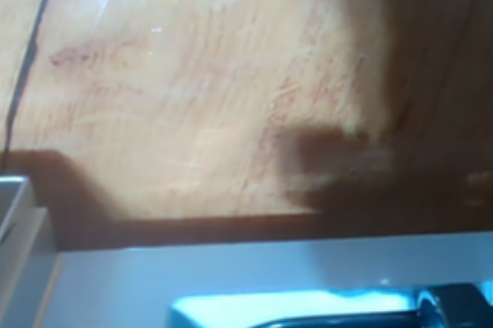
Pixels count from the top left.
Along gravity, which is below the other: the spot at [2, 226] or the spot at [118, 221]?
the spot at [118, 221]

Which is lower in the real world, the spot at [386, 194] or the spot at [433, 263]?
the spot at [386, 194]

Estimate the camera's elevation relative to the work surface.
11.0 inches

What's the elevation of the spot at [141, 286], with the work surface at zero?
2.0 inches

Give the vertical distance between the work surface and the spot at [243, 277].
1.9 inches

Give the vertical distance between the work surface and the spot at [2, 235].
2.5 inches

